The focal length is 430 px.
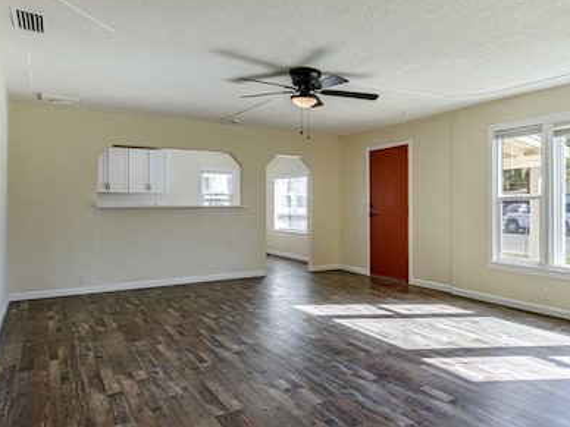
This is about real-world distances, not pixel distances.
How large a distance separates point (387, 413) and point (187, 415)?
1.14 metres

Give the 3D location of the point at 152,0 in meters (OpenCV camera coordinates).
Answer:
(-0.80, -1.31, 2.74)

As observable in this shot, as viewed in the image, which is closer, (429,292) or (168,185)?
(429,292)

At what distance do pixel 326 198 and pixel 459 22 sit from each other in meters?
5.14

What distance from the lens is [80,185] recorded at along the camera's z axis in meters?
5.95

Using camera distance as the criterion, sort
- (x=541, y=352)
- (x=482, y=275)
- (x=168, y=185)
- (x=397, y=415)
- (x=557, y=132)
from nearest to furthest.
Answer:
(x=397, y=415), (x=541, y=352), (x=557, y=132), (x=482, y=275), (x=168, y=185)

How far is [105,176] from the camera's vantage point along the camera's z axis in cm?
803

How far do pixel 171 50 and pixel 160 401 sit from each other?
2.60 metres

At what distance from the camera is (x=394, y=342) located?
3687 millimetres

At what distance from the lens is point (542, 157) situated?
4373 mm

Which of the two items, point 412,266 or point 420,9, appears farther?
point 412,266

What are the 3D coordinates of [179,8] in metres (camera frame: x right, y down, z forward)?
(-0.65, -1.31, 2.83)

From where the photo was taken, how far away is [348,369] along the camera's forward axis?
315 cm

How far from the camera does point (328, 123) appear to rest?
6.67 meters

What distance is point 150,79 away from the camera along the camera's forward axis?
4.48m

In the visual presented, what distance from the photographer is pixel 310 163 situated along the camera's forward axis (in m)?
7.66

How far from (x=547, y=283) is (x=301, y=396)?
10.5ft

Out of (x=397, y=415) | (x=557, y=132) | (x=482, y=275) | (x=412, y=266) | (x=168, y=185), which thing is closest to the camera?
(x=397, y=415)

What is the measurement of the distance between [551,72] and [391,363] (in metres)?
3.03

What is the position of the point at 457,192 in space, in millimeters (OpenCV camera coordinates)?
(2292, -272, 5468)

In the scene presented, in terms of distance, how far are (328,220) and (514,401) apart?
18.0ft

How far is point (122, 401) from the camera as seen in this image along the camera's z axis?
281cm

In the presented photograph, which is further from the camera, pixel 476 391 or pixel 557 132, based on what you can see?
pixel 557 132
